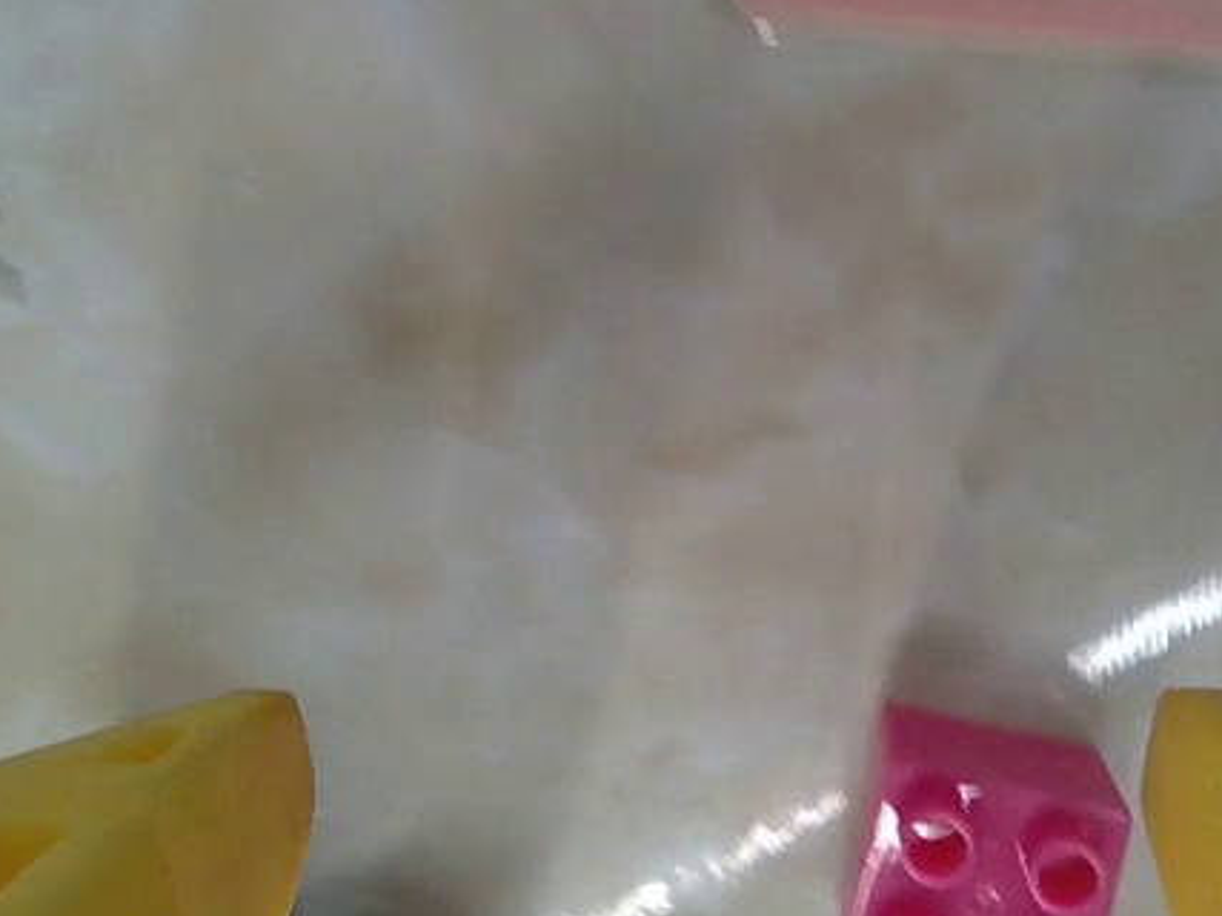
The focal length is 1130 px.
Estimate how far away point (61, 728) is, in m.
0.175
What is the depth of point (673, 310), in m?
0.161
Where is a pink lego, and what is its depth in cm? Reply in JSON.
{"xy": [994, 885], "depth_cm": 14.1}
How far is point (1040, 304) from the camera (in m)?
0.155
